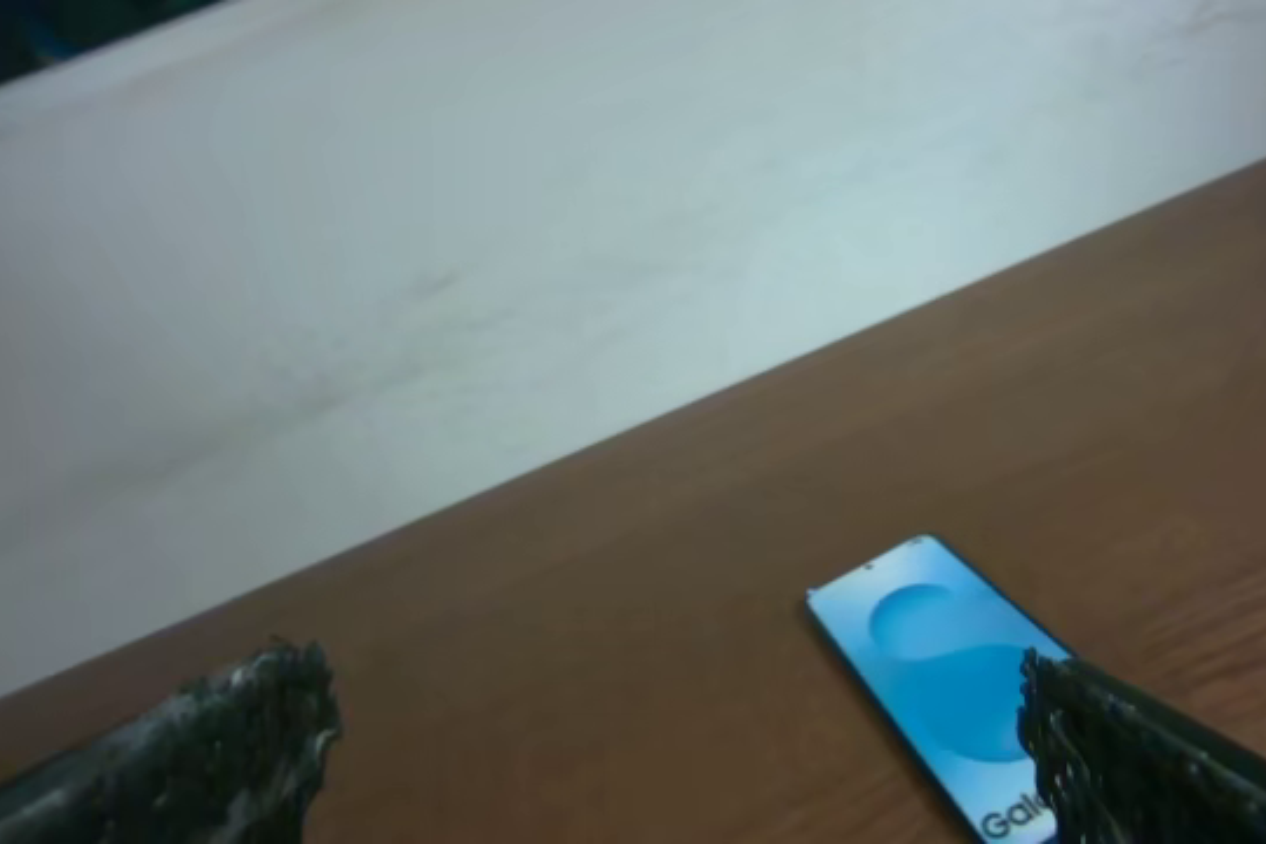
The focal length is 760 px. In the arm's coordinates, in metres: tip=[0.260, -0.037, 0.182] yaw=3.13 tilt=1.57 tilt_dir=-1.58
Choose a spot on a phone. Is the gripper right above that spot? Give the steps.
Phone: pixel (934, 636)
Where the gripper would land: below the image
Offset right in the image ≈ 0.044 m
Offset up in the image ≈ 0.187 m
Image right, in the arm's axes = (cos(yaw), sin(yaw)) = (cos(3.13), sin(3.13)) = (-1.000, 0.012)
Image up, in the arm's axes = (-sin(yaw), cos(yaw)) = (-0.012, -1.000)
Move = offset right * image right + offset up * image up = 0.044 * (-1.000, 0.012) + 0.187 * (-0.012, -1.000) = (-0.046, -0.186) m
New position = tip + move = (0.260, -0.037) + (-0.046, -0.186) = (0.214, -0.223) m
Length of the move = sqrt((-0.046)^2 + (-0.186)^2) = 0.192 m
Lined up (within 0.02 m)? 0.192 >= 0.02, so no
